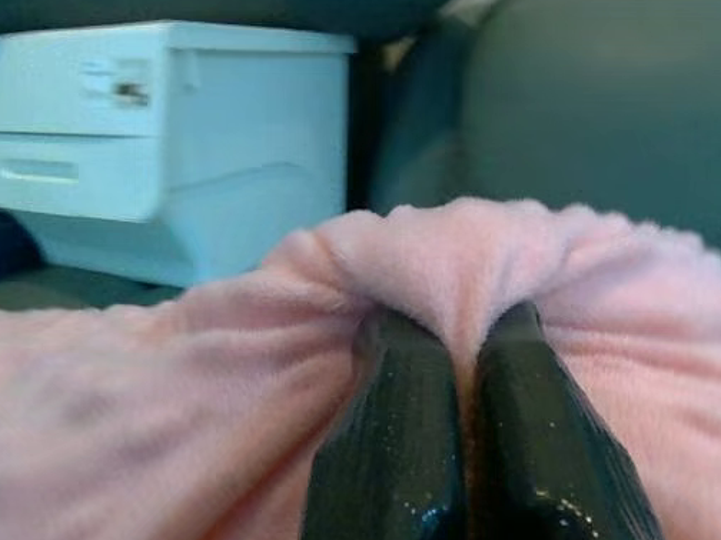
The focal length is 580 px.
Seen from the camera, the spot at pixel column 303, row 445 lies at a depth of 3.9 in.
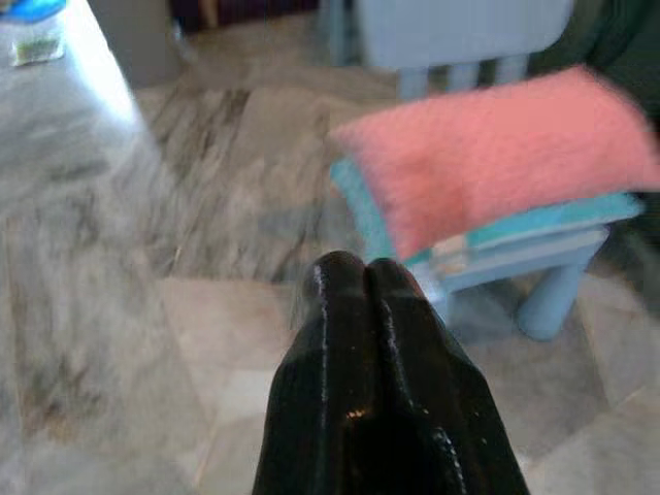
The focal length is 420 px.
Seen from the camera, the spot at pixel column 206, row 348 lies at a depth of 34.7 in.
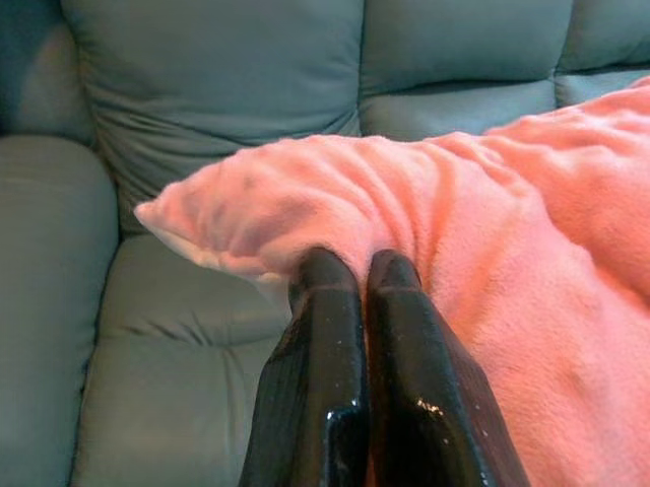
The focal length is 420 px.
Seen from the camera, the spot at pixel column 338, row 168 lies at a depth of 5.0 in.
